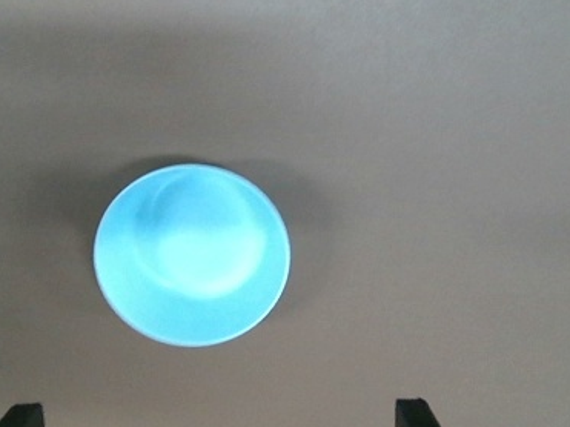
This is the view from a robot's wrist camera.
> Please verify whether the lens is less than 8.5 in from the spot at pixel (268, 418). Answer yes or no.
No
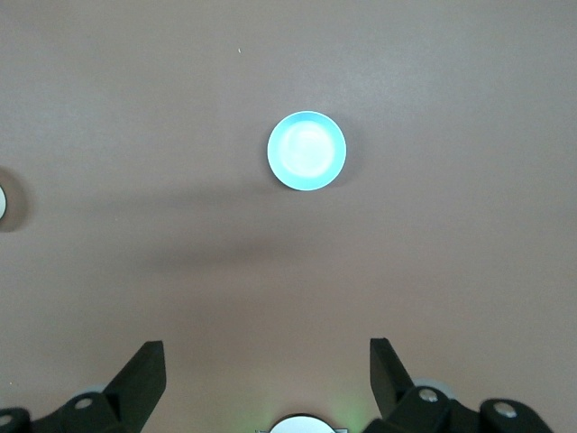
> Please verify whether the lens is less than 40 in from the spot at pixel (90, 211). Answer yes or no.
Yes
